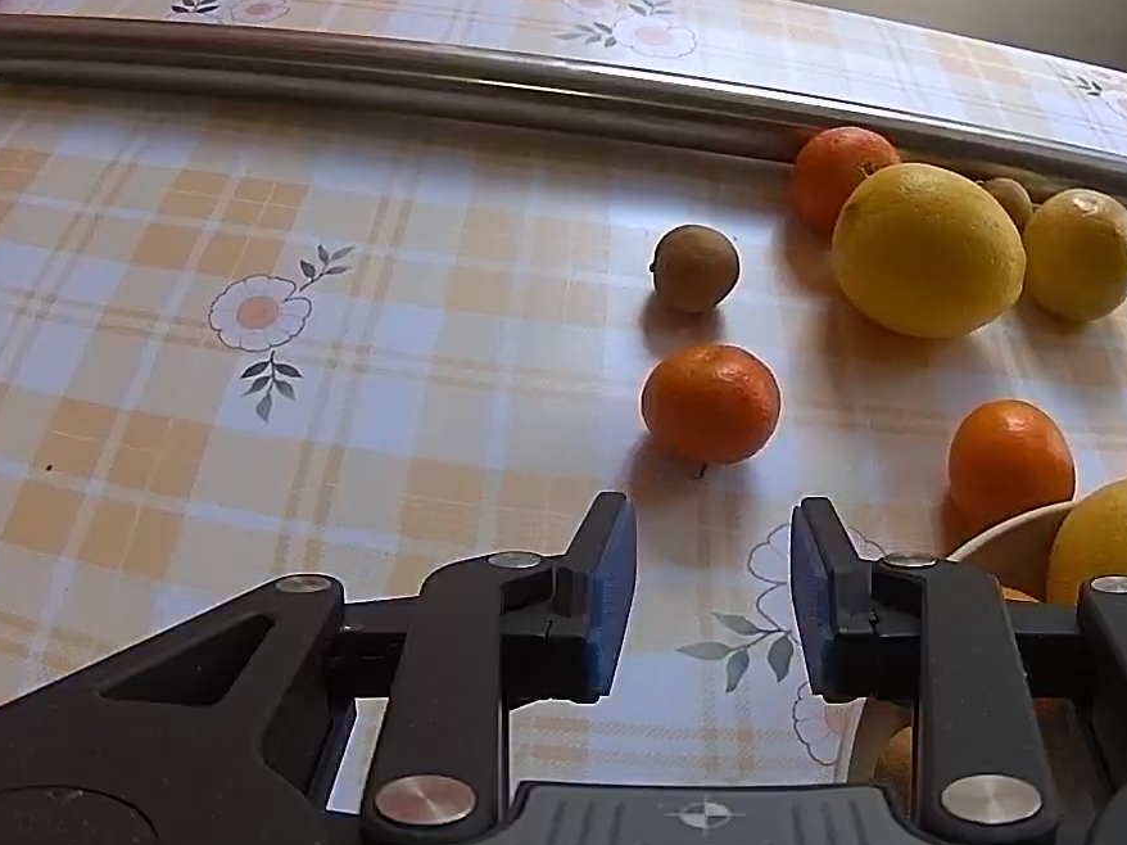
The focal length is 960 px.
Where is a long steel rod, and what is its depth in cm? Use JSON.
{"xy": [485, 85], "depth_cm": 33.5}
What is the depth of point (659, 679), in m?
0.21
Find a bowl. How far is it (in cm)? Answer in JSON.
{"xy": [1014, 548], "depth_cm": 22.9}
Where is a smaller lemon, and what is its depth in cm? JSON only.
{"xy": [1085, 253], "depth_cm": 31.9}
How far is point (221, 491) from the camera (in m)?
0.22
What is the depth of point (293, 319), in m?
0.26
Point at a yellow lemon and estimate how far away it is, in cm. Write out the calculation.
Location: (928, 260)
Edges: (838, 220), (1020, 287)
Apparent span = sqrt((1020 - 838)^2 + (287 - 220)^2) = 194 px
Real span ≈ 6.2 cm
Depth = focal length * real span / apparent span = 960 * 6.2 / 194 = 30.7 cm
